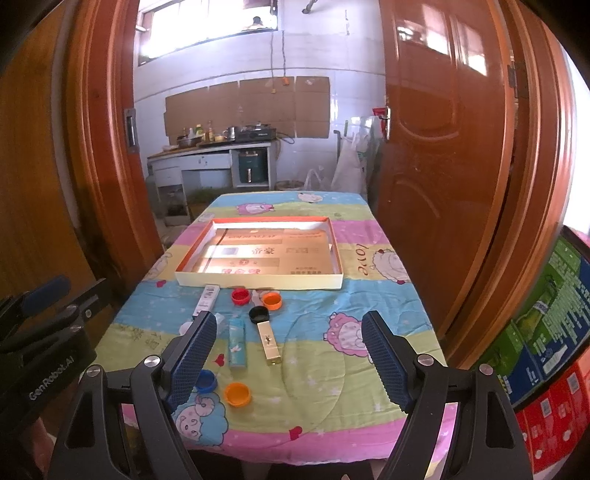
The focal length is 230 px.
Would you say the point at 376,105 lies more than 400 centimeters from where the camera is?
no

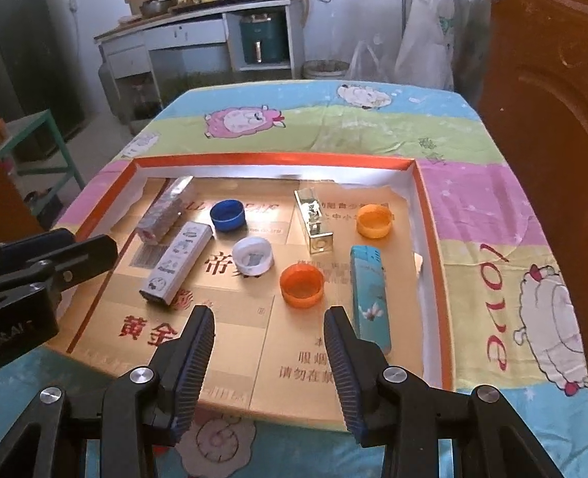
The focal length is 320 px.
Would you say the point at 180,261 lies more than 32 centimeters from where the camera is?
no

